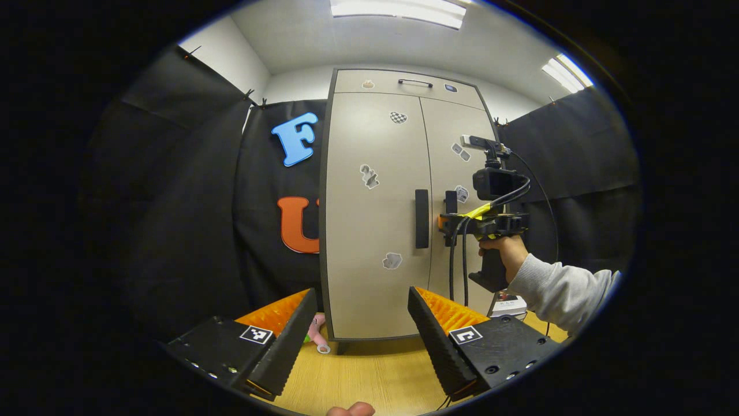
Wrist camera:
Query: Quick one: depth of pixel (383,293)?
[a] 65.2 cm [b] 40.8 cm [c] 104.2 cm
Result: b
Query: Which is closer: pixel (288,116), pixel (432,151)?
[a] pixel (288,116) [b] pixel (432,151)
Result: b
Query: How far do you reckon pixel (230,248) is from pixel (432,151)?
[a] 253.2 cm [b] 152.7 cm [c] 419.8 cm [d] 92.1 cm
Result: d
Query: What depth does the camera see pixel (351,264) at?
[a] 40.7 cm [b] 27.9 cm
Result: a
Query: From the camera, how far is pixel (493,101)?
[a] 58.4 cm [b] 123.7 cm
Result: b
